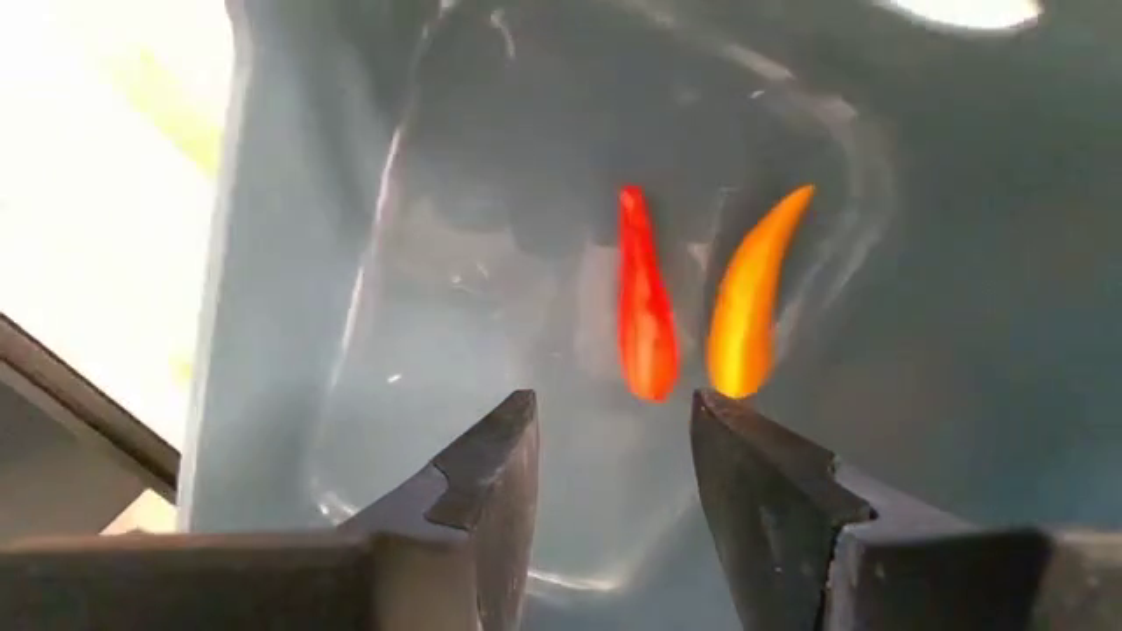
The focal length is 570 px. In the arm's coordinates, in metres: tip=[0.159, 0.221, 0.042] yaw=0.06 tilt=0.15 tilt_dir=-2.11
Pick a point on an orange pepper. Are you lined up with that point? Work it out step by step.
Orange pepper: pixel (751, 300)
Spot straight below the gripper: (624, 321)
Offset right in the image ≈ 0.030 m
Offset up in the image ≈ 0.007 m
Image right, in the arm's axes = (cos(yaw), sin(yaw)) = (cos(0.06), sin(0.06)) = (0.998, 0.060)
Image up, in the arm's axes = (-sin(yaw), cos(yaw)) = (-0.060, 0.998)
Move = offset right × image right + offset up × image up = 0.030 × (0.998, 0.060) + 0.007 × (-0.060, 0.998) = (0.030, 0.009) m
New position = tip + move = (0.159, 0.221) + (0.030, 0.009) = (0.189, 0.230) m
Length of the move = √(0.030² + 0.009²) = 0.031 m
Lined up (within 0.02 m)? 0.031 ≥ 0.02, so no
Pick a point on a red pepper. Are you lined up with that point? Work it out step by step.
Red pepper: pixel (644, 314)
Spot straight below the gripper: (624, 321)
Offset right in the image ≈ 0.005 m
Offset up in the image ≈ 0.003 m
Image right, in the arm's axes = (cos(yaw), sin(yaw)) = (cos(0.06), sin(0.06)) = (0.998, 0.060)
Image up, in the arm's axes = (-sin(yaw), cos(yaw)) = (-0.060, 0.998)
Move = offset right × image right + offset up × image up = 0.005 × (0.998, 0.060) + 0.003 × (-0.060, 0.998) = (0.005, 0.003) m
New position = tip + move = (0.159, 0.221) + (0.005, 0.003) = (0.164, 0.224) m
Length of the move = √(0.005² + 0.003²) = 0.006 m
Lined up (within 0.02 m)? 0.006 < 0.02, so yes
